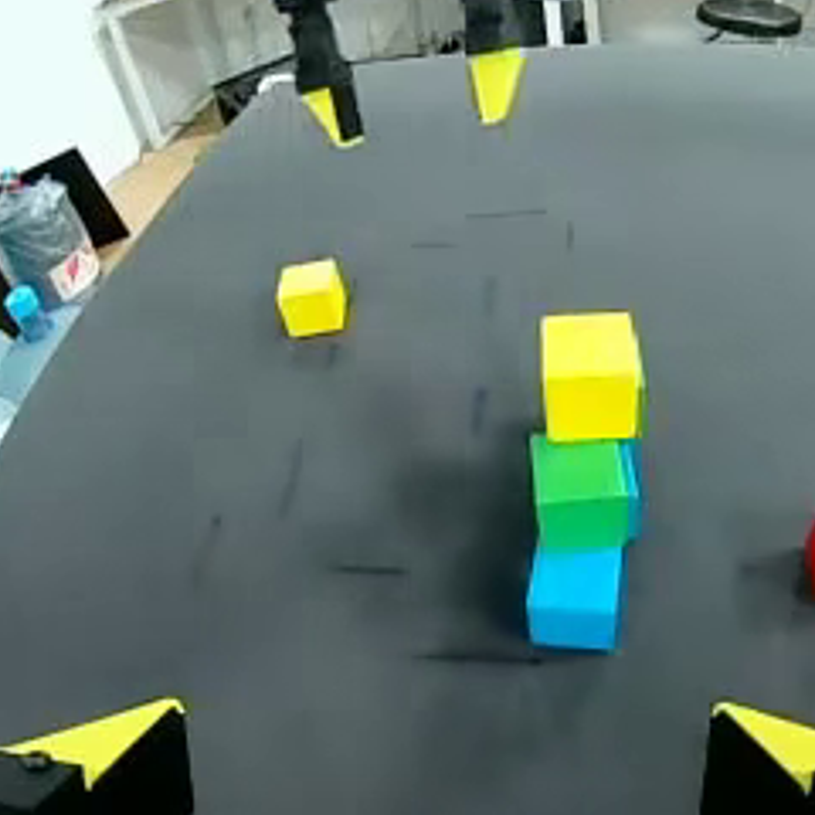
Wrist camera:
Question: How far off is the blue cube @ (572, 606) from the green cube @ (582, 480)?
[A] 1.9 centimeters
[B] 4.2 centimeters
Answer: B

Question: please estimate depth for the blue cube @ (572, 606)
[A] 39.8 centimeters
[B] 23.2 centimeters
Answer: B

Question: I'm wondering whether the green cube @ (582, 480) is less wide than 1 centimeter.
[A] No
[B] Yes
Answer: A

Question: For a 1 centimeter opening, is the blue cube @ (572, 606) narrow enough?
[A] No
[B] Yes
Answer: A

